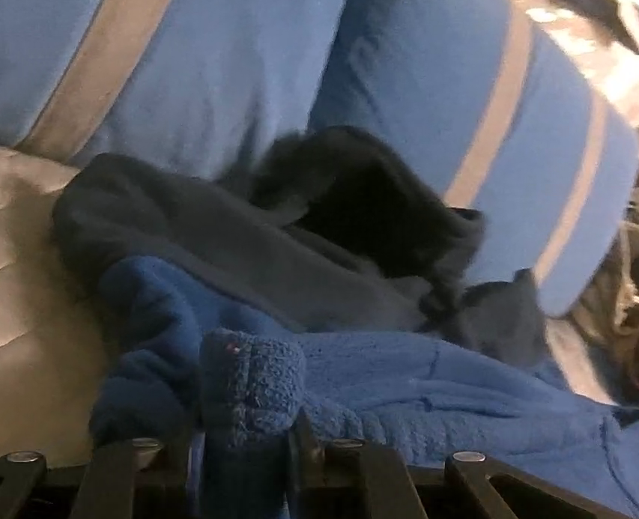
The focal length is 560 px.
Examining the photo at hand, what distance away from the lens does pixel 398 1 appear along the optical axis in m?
0.460

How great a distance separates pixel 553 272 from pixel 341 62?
0.428 m

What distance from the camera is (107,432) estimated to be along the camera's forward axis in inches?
6.58

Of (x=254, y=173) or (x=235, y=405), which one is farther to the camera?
(x=254, y=173)

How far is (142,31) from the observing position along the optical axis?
33.0 cm

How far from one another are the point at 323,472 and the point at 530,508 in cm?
3.7

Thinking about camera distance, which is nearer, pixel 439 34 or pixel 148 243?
pixel 148 243

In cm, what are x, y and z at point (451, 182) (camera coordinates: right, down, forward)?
(13.4, -7.8, 55.2)

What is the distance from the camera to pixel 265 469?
0.114m

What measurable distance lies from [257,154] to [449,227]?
16.2cm

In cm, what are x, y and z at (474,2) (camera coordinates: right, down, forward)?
(16.0, -25.4, 50.0)

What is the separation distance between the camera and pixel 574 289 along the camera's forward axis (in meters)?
0.768

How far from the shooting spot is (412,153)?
51.8cm

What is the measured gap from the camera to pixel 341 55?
1.512ft

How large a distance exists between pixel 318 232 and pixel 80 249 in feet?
0.651

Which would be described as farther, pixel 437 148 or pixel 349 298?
pixel 437 148

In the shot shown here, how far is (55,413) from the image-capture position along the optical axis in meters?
0.218
